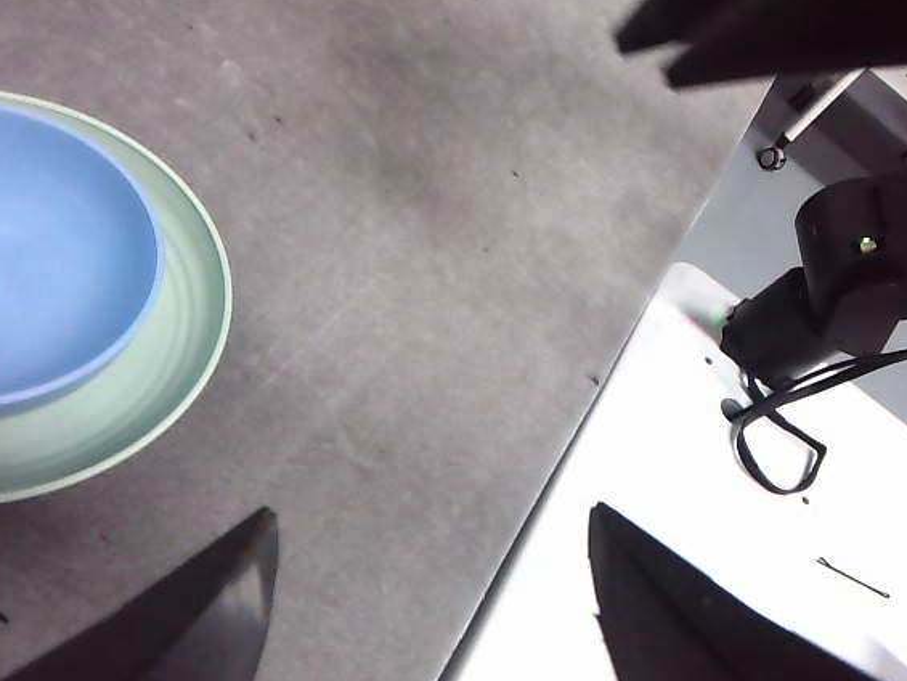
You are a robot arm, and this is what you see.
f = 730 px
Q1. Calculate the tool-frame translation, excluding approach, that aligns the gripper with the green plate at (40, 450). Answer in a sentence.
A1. Move 148 millimeters left and 59 millimeters down.

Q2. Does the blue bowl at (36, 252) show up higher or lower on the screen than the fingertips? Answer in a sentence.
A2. The blue bowl at (36, 252) is higher in the picture.

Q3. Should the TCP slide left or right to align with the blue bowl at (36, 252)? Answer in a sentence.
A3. That's left.

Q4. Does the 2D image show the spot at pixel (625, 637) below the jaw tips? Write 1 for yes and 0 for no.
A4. 1.

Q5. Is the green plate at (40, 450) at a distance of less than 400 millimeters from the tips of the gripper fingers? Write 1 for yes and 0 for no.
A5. 1

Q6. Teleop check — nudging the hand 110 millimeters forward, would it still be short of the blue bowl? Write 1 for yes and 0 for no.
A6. 1

